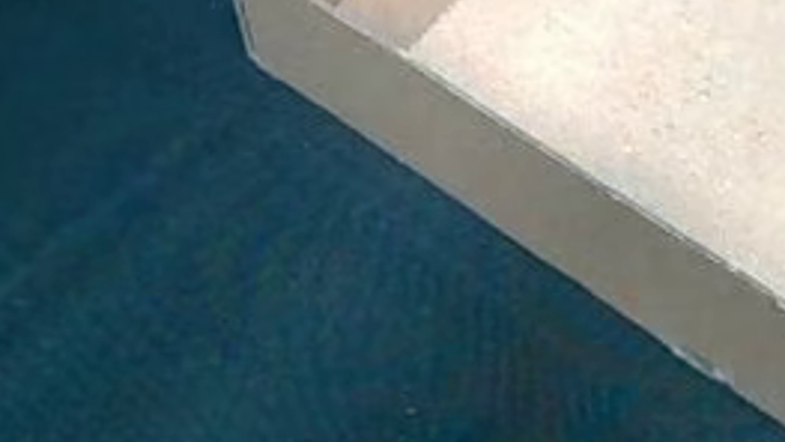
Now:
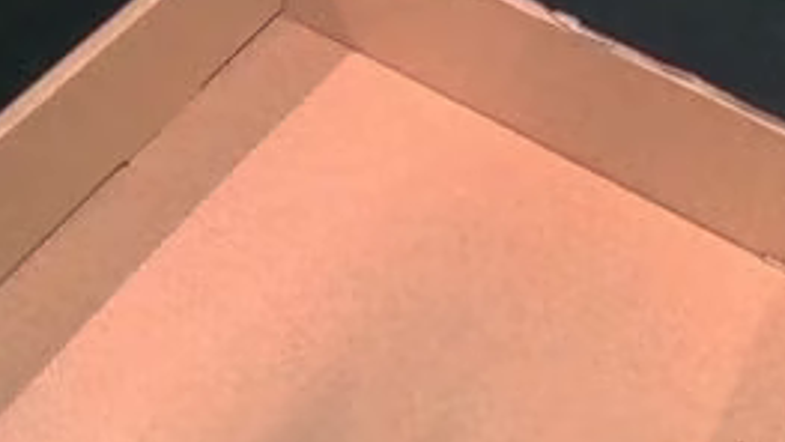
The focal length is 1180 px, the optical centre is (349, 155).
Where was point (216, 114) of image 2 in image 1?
out of view
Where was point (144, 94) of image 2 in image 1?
out of view
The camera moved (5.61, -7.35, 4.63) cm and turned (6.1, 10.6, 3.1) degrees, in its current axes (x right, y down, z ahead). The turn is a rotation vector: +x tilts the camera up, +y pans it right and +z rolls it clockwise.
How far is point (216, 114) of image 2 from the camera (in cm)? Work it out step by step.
In image 1: out of view, so can't triangulate
Depth ≈ 29.4 cm
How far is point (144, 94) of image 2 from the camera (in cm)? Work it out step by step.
In image 1: out of view, so can't triangulate
Depth ≈ 27.6 cm
